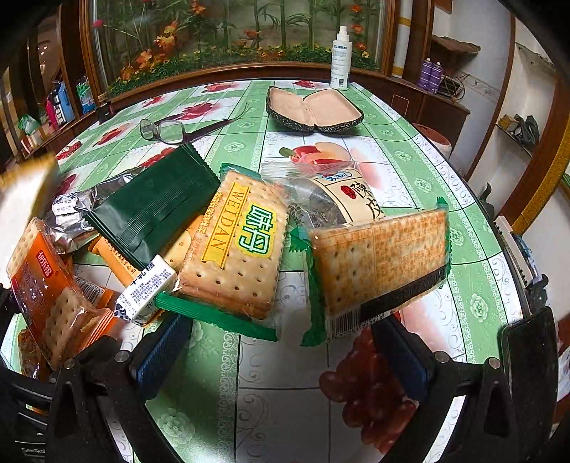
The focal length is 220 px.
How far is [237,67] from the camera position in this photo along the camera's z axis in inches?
44.72

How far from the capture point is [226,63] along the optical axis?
1.269 metres

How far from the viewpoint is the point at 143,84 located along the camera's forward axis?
3.932ft

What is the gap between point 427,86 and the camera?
134.1 cm
